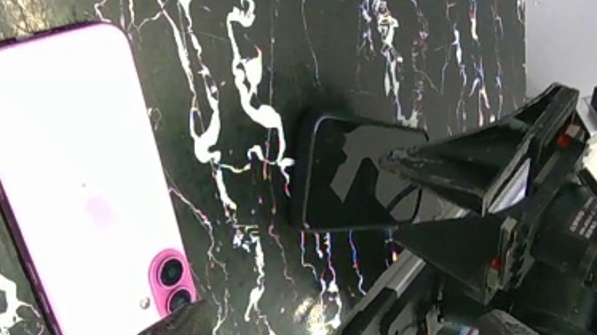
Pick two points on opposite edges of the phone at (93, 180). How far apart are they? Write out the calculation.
Real span: about 7.0 cm
Opposite edges: (6, 216), (159, 155)
Span in the image = sqrt((159 - 6)^2 + (216 - 155)^2) = 165 px
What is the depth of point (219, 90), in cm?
31.4
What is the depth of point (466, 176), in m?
0.368
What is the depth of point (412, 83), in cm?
47.5
